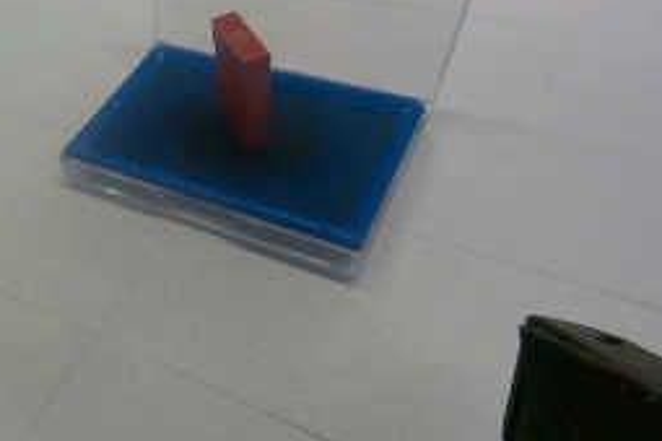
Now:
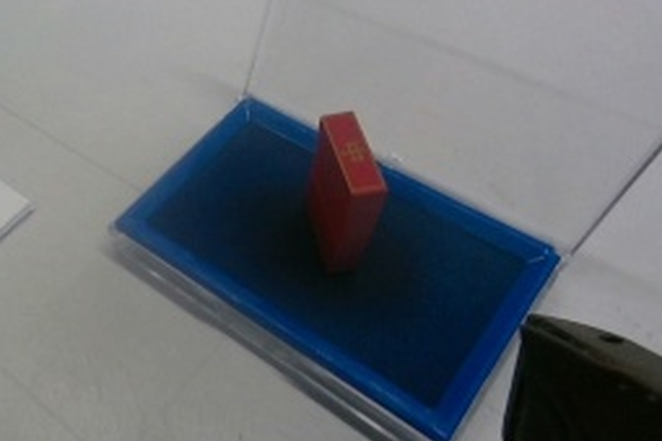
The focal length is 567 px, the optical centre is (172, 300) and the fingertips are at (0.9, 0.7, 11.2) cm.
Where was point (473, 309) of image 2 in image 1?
[365, 154]
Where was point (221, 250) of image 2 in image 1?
[157, 153]
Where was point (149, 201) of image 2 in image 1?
[91, 129]
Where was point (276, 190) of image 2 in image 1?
[194, 104]
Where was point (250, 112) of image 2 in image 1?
[162, 54]
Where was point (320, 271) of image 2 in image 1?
[240, 151]
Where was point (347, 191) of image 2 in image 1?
[240, 63]
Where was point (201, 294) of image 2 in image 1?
[148, 189]
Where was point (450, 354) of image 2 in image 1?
[352, 187]
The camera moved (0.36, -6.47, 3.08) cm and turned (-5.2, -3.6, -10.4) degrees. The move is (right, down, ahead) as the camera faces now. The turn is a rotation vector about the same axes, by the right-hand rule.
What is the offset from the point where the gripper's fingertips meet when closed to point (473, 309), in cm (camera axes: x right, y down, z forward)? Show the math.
In image 1: (365, 154)
Lens distortion: small
With the camera's turn undone = (365, 154) rotated by (5.2, 3.6, 10.4) degrees = (441, 136)
Disparity in y = 136 - 309 = -173 px
Pixels from centre = 136 - 300 = -164 px
Depth = (focal length × move down - pixels from centre × move ahead) / disparity = (567 × (-6.47) - (-164) × 3.08) / (-173) = (-3668.49 - (-505.12)) / (-173) = -3163.37 / (-173) = 18.3 cm
Right of the camera = (x - centre x) × depth / focal length = (473 - 172) × 18.3 / 567 = 9.7 cm
Down from the camera = (y - centre y) × depth / focal length = (309 - 300) × 18.3 / 567 = 0.3 cm
From the fingertips = (right, down, depth) - fingertips = (9.7, 0.3, 18.3) - (0.9, 0.7, 11.2) = (8.8, -0.4, 7.1) cm
Between the fingers? no
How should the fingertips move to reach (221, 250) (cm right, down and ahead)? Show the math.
In image 1: (157, 153)
Lens distortion: small
With the camera's turn undone = (157, 153) rotated by (5.2, 3.6, 10.4) degrees = (225, 100)
Disparity in y = 100 - 250 = -150 px
Pixels from centre = 100 - 300 = -200 px
Depth = (focal length × move down - pixels from centre × move ahead) / disparity = (567 × (-6.47) - (-200) × 3.08) / (-150) = (-3668.49 - (-616)) / (-150) = -3052.49 / (-150) = 20.3 cm
Right of the camera = (x - centre x) × depth / focal length = (221 - 172) × 20.3 / 567 = 1.8 cm
Down from the camera = (y - centre y) × depth / focal length = (250 - 300) × 20.3 / 567 = -1.8 cm
From the fingertips = (right, down, depth) - fingertips = (1.8, -1.8, 20.3) - (0.9, 0.7, 11.2) = (0.9, -2.5, 9.1) cm
Between the fingers? no
